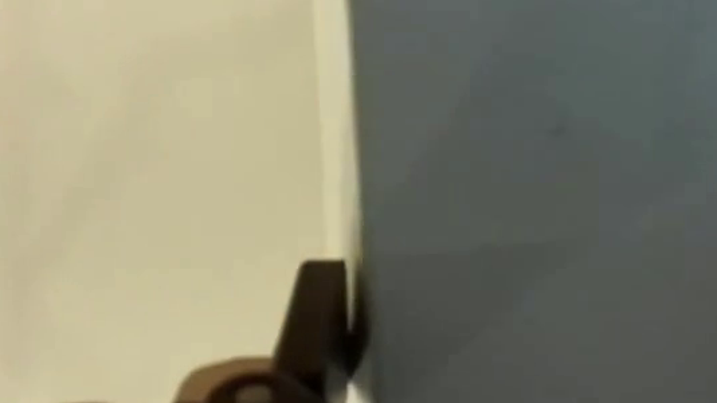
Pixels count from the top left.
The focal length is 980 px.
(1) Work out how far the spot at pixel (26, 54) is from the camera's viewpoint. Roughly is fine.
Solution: The spot at pixel (26, 54) sits about 83 cm away.
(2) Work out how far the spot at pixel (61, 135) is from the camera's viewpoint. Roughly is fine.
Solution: The spot at pixel (61, 135) sits about 81 cm away.
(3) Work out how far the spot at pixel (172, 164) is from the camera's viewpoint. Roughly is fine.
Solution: The spot at pixel (172, 164) sits about 78 cm away.
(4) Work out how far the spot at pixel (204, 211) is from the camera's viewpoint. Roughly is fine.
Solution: The spot at pixel (204, 211) sits about 77 cm away.
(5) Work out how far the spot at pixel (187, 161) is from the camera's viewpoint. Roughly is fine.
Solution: The spot at pixel (187, 161) sits about 78 cm away.
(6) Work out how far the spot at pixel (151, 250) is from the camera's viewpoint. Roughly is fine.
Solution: The spot at pixel (151, 250) sits about 77 cm away.
